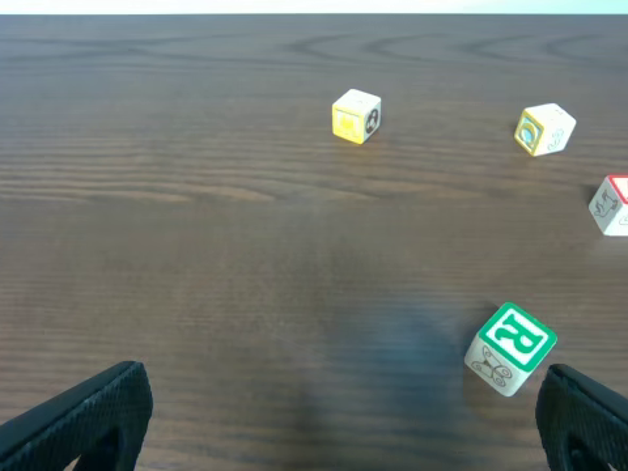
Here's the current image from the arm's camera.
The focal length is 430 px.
more remote of the point at (560, 406) and the point at (38, 20): the point at (38, 20)
the point at (402, 101) depth estimate: 402 millimeters
spatial distance the point at (461, 309) to the point at (560, 406): 169 millimeters
the point at (263, 209) z-depth: 310 millimeters
